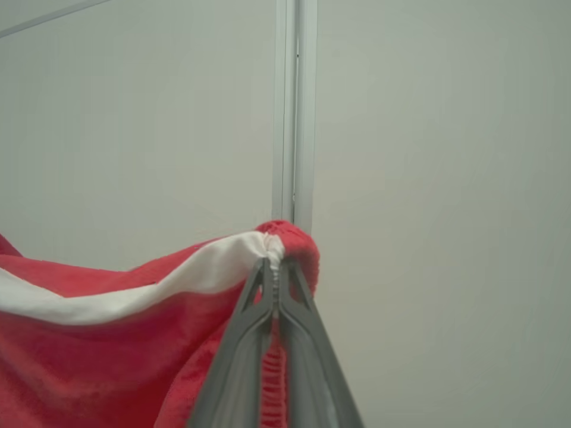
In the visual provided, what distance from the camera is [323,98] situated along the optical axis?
50.7cm

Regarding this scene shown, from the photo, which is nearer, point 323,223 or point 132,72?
point 323,223

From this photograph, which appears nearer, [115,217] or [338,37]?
[338,37]

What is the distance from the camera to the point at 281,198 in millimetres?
515

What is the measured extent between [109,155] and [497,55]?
70.6 cm

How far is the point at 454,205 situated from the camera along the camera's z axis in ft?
1.439

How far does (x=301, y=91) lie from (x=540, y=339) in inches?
20.00

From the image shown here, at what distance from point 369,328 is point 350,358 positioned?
0.060 m

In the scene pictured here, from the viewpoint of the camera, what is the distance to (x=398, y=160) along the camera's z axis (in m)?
0.466

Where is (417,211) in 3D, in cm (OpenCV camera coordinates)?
(19.7, -0.3, 45.3)

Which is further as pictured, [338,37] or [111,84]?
[111,84]

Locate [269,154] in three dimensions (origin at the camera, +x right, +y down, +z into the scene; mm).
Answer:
(-30, -104, 525)

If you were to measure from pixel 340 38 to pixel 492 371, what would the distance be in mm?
558

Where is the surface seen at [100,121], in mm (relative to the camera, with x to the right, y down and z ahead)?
(-399, -200, 627)

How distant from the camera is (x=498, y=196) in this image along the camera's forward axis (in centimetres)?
42.4

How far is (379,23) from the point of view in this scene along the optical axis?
19.24 inches

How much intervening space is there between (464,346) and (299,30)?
56.3 centimetres

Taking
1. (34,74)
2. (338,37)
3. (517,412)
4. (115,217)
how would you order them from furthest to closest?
(34,74) > (115,217) > (338,37) > (517,412)

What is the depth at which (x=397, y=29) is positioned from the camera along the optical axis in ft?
1.577

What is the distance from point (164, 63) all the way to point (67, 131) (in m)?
0.284

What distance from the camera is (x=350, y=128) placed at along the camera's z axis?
0.491 metres

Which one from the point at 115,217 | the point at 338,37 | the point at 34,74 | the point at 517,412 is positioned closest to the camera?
the point at 517,412

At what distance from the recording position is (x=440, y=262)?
0.438 metres
